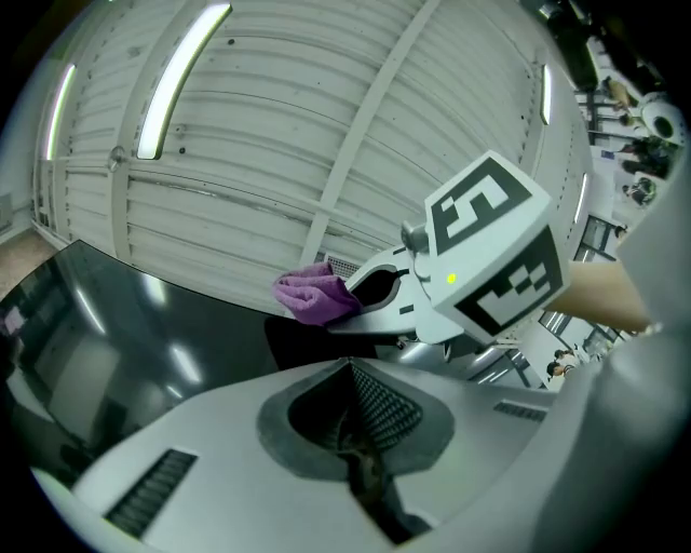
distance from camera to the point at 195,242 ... 1112 millimeters.
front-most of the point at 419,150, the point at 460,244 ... The point at 460,244.
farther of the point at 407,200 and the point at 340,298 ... The point at 407,200.
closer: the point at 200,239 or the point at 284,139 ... The point at 284,139.
